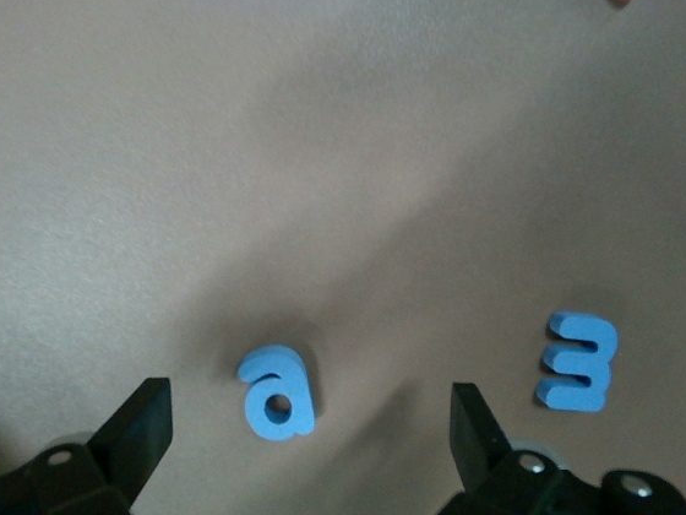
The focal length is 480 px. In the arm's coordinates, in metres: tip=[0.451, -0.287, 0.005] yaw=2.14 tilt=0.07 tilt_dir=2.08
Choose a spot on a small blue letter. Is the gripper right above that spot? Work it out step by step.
Small blue letter: pixel (273, 368)
Going straight down, the gripper lands at: (311, 398)
Gap right in the picture ~ -0.013 m
Gap up in the picture ~ 0.012 m
Picture right, in the arm's axes = (cos(yaw), sin(yaw)) = (cos(2.14), sin(2.14)) = (-0.539, 0.842)
Picture up, in the arm's axes = (-sin(yaw), cos(yaw)) = (-0.842, -0.539)
Move = gap right * picture right + gap up * picture up = -0.013 * (-0.539, 0.842) + 0.012 * (-0.842, -0.539) = (-0.003, -0.017) m
Goal = tip + move = (0.451, -0.287) + (-0.003, -0.017) = (0.448, -0.304) m
Distance to move = sqrt((-0.003)**2 + (-0.017)**2) = 0.017 m
Lined up (within 0.02 m)? 0.017 < 0.02, so yes
